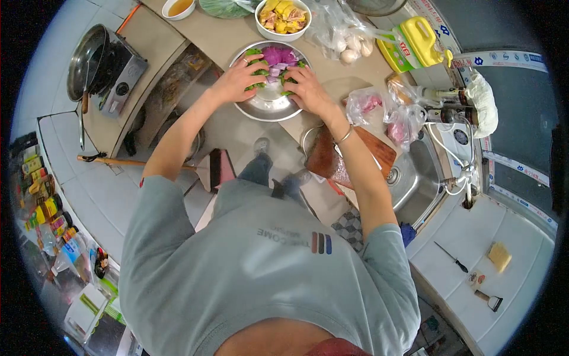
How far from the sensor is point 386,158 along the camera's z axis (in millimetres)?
523

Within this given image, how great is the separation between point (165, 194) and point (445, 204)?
1121 millimetres

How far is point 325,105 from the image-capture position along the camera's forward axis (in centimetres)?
39.5

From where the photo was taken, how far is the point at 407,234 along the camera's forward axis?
70.3 centimetres

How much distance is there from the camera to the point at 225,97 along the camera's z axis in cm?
37.6

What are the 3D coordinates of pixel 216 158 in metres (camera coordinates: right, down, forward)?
(-0.517, -0.092, 1.263)

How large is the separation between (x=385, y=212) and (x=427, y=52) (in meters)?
0.431

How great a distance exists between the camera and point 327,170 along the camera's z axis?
1.755 feet

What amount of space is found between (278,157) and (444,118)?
3.588ft

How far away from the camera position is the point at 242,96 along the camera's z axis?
0.408 metres

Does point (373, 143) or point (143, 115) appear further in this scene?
point (143, 115)

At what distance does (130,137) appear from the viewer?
0.752 meters

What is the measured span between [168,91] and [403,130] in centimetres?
116.0

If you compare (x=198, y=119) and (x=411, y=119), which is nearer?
(x=198, y=119)

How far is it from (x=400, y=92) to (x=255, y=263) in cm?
61.9

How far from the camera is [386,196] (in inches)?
12.88

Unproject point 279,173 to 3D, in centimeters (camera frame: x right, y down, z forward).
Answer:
(-5.8, 1.7, 135.1)

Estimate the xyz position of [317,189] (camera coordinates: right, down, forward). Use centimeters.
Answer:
(24.5, 15.1, 145.4)

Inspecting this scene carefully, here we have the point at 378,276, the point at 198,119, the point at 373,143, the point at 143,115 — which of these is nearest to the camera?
the point at 378,276

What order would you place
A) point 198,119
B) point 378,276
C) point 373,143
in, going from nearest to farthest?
point 378,276 < point 198,119 < point 373,143

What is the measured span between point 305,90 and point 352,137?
0.153 m

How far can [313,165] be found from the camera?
0.532 meters

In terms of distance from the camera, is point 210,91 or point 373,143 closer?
point 210,91
